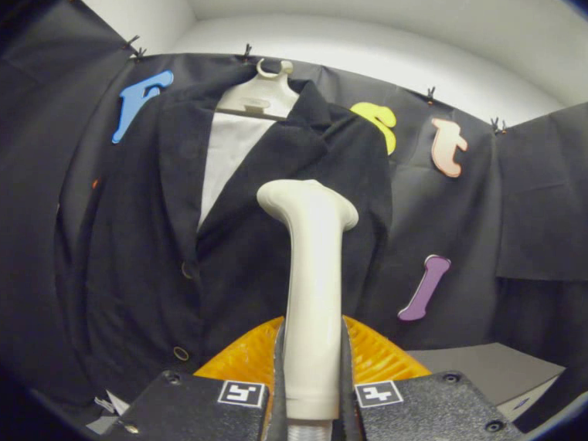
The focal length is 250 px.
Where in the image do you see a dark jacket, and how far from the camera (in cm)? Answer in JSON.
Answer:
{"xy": [155, 245], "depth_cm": 25.2}

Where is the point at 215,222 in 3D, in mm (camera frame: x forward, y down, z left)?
(252, 2, 82)

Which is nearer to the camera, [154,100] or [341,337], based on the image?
[341,337]

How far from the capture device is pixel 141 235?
9.96 inches

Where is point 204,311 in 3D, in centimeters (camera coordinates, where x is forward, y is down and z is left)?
(23.6, 11.0, 9.7)

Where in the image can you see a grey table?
[495,368]

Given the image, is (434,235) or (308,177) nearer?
(308,177)

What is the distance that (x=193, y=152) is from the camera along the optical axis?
0.891 feet

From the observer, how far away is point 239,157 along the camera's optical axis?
276mm

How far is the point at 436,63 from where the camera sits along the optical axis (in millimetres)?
947

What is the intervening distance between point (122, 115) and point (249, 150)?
2.602 ft

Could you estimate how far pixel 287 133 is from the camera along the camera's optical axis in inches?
11.03

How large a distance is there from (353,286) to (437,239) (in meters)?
0.68

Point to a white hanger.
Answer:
(263,94)

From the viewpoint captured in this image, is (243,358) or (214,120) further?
(214,120)

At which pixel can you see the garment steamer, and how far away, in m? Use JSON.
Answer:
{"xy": [311, 276], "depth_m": 0.128}

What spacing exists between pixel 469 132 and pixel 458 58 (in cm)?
80.1

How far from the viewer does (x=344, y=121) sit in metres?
0.32

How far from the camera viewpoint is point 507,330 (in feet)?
2.01

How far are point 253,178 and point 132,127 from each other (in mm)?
222

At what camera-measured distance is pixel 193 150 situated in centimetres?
27.2
